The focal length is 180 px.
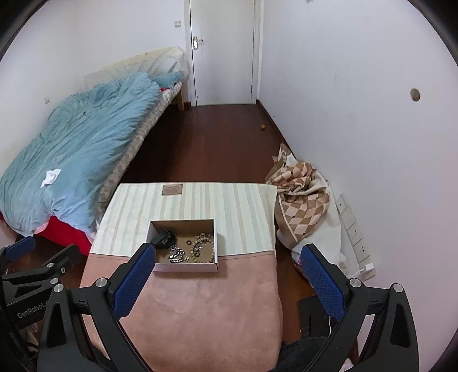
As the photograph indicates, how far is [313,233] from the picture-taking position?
789mm

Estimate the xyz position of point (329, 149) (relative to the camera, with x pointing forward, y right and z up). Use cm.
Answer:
(83.8, 56.4, 25.4)

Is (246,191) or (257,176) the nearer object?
(246,191)

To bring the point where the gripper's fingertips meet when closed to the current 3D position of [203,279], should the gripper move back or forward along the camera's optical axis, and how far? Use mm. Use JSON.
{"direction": "forward", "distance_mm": 274}

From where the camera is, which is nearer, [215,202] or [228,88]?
[215,202]

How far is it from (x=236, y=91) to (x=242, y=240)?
7.557ft

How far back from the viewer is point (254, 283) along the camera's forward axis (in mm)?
395

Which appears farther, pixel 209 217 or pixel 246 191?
pixel 246 191

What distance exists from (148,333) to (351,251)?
0.86 meters

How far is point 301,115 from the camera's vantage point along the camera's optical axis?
1.12 metres

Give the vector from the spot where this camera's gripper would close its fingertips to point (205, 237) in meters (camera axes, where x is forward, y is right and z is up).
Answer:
(0.346, -0.061, -0.082)

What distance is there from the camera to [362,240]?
59.4 centimetres

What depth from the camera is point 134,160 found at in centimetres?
145.4

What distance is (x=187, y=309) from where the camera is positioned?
1.142 ft

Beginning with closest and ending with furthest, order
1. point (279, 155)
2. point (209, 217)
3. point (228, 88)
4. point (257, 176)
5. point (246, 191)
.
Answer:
point (209, 217), point (246, 191), point (279, 155), point (257, 176), point (228, 88)

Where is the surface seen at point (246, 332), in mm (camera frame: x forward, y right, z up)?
(312, 43, -315)

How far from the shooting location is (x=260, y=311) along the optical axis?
1.137 feet

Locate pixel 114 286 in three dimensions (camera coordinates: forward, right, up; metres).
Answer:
(0.063, -0.054, -0.044)

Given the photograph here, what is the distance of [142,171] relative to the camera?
135.6cm

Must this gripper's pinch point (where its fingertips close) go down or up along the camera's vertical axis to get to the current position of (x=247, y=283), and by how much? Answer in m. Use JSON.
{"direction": "down", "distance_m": 0.182}

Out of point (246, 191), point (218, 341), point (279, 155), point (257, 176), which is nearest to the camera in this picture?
point (218, 341)

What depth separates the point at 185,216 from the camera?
53.1cm

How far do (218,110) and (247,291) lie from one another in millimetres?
2240

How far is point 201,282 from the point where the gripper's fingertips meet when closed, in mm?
330

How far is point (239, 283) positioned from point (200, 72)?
2.41m

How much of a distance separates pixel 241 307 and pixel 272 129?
5.913 ft

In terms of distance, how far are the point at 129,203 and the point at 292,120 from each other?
131.5 cm
